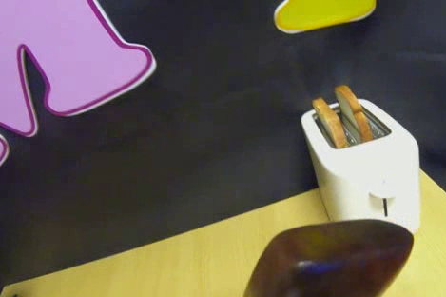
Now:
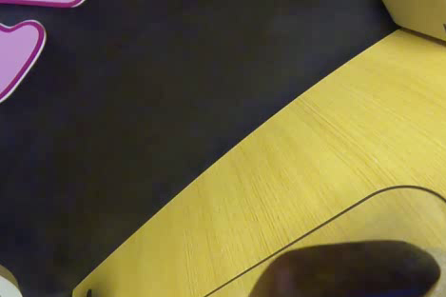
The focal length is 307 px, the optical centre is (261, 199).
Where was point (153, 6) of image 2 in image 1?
[90, 143]
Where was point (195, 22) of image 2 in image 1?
[121, 160]
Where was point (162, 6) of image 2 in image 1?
[96, 145]
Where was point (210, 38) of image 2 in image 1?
[132, 173]
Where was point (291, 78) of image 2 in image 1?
[199, 208]
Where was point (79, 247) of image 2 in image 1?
[17, 267]
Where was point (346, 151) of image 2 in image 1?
[199, 289]
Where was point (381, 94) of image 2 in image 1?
[255, 250]
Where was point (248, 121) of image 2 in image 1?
[157, 229]
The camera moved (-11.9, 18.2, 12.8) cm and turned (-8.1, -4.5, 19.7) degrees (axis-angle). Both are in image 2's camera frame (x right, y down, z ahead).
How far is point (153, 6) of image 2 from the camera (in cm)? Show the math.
In image 1: (90, 143)
Lens distortion: too large to triangulate
Depth ≈ 26.3 cm
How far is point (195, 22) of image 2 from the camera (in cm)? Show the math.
In image 1: (121, 160)
Lens distortion: too large to triangulate
Depth ≈ 30.5 cm
